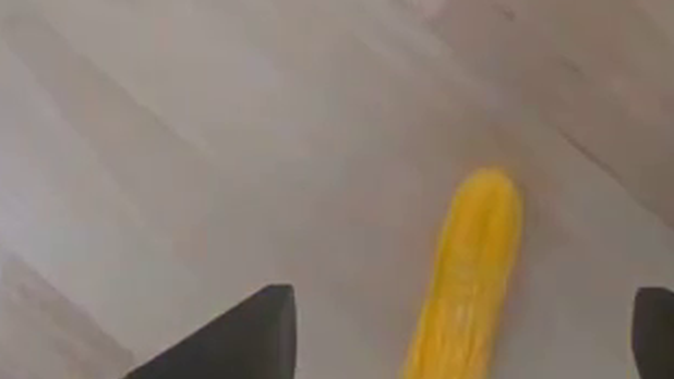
What's the camera's distance to the spot at pixel (116,190)?
[A] 14cm [B] 27cm
Answer: A
What's the camera's distance to the short yellow carrot-like stick at pixel (456,332)?
[A] 8cm [B] 17cm [C] 11cm
Answer: C
What's the camera's distance to the spot at pixel (230,203)?
[A] 6cm [B] 9cm [C] 13cm
Answer: C
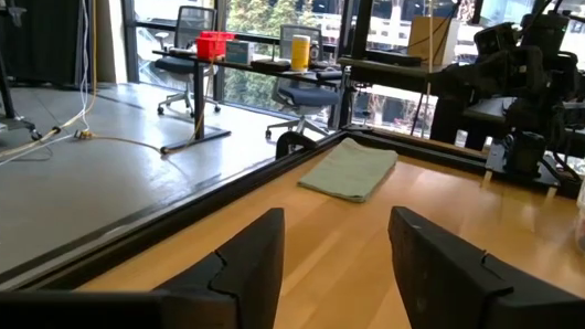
What's the camera's distance to the flat teal-grey slab at pixel (351,169)?
[A] 122cm [B] 237cm [C] 63cm [D] 33cm
Answer: C
What's the camera's distance to the spot at pixel (223,86)?
[A] 412cm [B] 579cm
Answer: A
What's the camera's distance to the spot at pixel (96,223)?
[A] 134cm [B] 195cm
Answer: B
